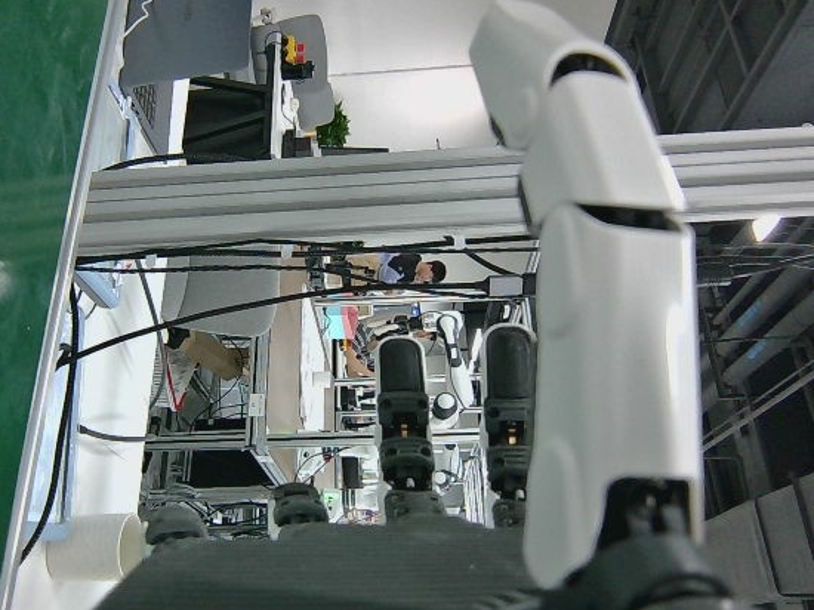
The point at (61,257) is 0 millimetres above the tabletop.
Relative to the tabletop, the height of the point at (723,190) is 405 millimetres.
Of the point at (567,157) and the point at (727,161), the point at (567,157) is lower.
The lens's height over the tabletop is 136 millimetres.
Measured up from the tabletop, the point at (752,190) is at 425 millimetres.
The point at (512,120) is 160 millimetres above the tabletop.
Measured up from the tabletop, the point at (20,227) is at 0 millimetres.
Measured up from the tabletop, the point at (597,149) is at 167 millimetres.
